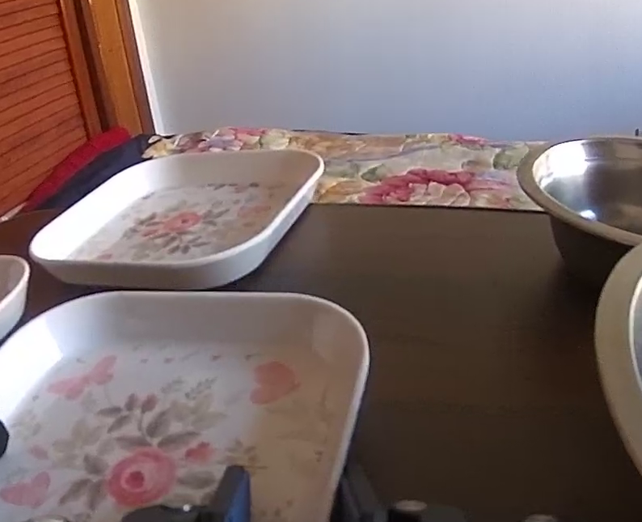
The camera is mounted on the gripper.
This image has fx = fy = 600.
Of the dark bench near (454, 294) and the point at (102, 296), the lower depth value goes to the point at (102, 296).
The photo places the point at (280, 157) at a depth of 37.6 centimetres.
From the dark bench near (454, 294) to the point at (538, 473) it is 10.2 centimetres.
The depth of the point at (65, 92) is 112.8 centimetres.
